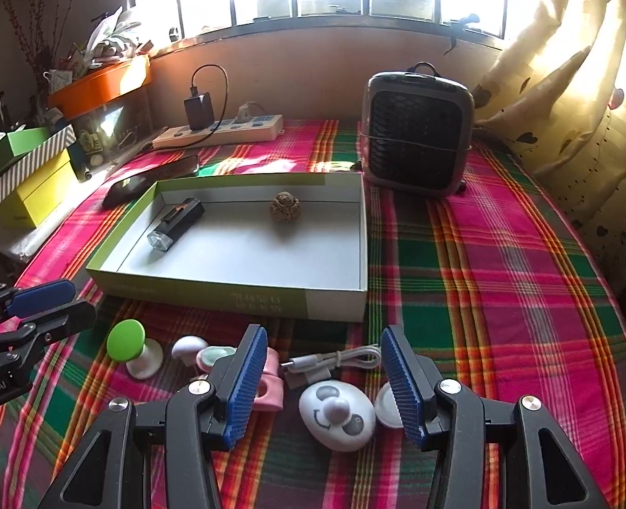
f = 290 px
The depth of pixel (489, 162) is 387 millimeters.
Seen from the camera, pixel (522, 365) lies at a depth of 153 millimeters.
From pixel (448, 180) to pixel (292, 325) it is 214 millimeters.
